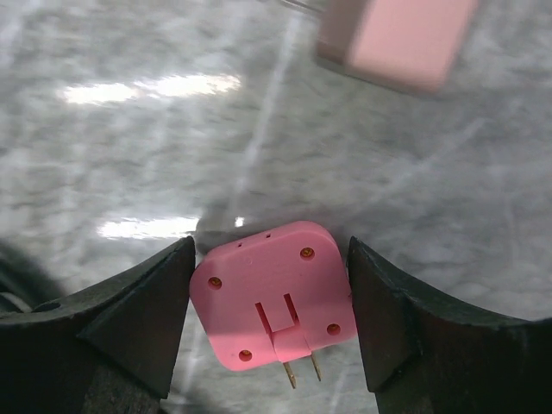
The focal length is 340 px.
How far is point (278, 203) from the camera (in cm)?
14.9
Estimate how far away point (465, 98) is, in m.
0.134
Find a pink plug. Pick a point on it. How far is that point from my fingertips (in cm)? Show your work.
Where the fingertips would meet: pixel (270, 247), depth ≈ 14.9 cm
Pink plug: pixel (271, 291), depth ≈ 13.5 cm
Ahead = object depth - fingertip depth = 13.5 - 14.9 = -1.4 cm
Right of the fingertips ≈ 0.1 cm
Down from the fingertips ≈ 1.6 cm
Total distance = sqrt(ahead^2 + right^2 + down^2) = sqrt((-1.4)^2 + 0.1^2 + 1.6^2) = 2.1 cm
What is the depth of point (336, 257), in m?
0.131
